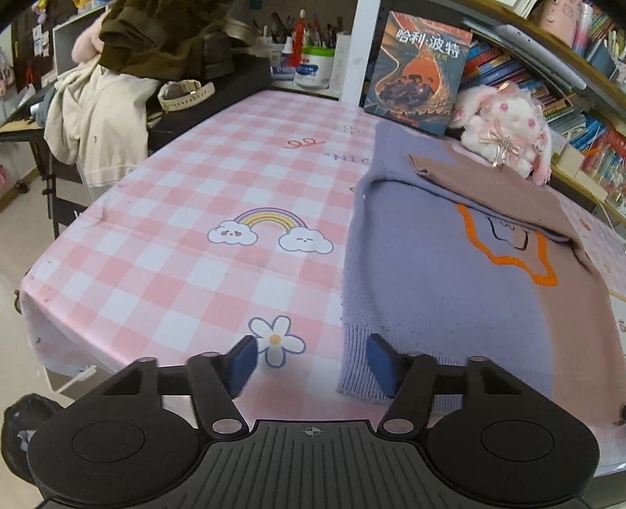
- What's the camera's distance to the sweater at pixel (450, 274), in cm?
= 23.0
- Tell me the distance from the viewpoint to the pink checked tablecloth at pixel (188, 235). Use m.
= 0.230
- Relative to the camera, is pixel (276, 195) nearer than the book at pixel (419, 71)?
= yes
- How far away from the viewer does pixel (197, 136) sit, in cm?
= 35.6
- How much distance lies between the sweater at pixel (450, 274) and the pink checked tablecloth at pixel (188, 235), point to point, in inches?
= 8.8
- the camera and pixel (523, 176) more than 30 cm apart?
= yes
